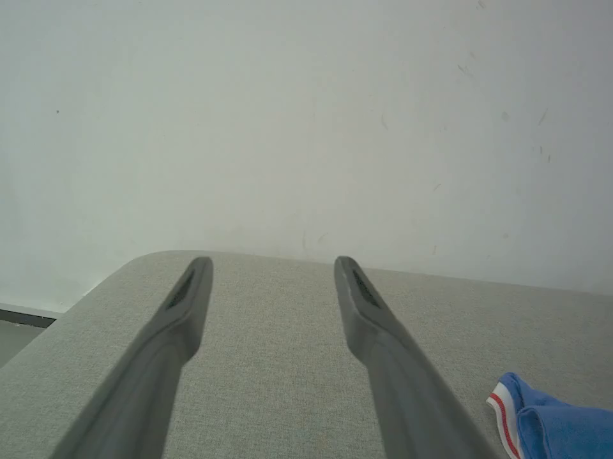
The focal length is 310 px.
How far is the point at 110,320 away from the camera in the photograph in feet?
1.14

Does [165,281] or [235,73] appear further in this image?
[235,73]

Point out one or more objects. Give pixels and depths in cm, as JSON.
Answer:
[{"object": "bench", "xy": [273, 357], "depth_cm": 29.6}]

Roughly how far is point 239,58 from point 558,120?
575mm

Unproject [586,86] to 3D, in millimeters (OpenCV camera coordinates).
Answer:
(474, -243, 546)

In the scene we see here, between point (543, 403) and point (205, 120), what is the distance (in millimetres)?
638

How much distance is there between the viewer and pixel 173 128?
0.62 meters

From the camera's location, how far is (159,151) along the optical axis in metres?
0.64

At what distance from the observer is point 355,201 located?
0.64m

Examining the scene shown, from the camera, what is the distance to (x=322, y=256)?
69.0 centimetres

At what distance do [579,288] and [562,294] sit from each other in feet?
0.83

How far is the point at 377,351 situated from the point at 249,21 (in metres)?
0.63

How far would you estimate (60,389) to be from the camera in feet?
0.83

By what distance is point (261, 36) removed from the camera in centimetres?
55.7

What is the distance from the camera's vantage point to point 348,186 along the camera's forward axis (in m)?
0.64

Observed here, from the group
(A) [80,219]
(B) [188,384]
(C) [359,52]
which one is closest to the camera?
(B) [188,384]

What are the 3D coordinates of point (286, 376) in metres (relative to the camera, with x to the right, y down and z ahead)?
(-0.018, 0.134, 0.276)

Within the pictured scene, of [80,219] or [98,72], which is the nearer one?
[98,72]
